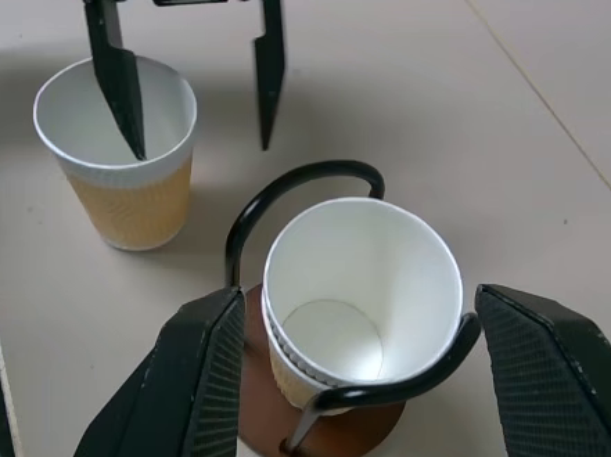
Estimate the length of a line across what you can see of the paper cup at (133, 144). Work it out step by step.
Physical span ≈ 6.7 cm
Edges: (71, 182), (196, 106)
Apparent span = √((196 - 71)² + (182 - 106)²) = 146 px
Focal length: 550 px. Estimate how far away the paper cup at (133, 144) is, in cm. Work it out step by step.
Depth = focal length · physical span / apparent span = 550 · 6.7 / 146 = 25.2 cm
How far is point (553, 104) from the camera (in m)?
0.426
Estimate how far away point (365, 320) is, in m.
0.307
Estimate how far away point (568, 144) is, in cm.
40.7
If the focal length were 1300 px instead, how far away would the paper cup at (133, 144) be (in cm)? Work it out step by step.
Depth = focal length · physical span / apparent span = 1300 · 6.7 / 146 = 59.7 cm
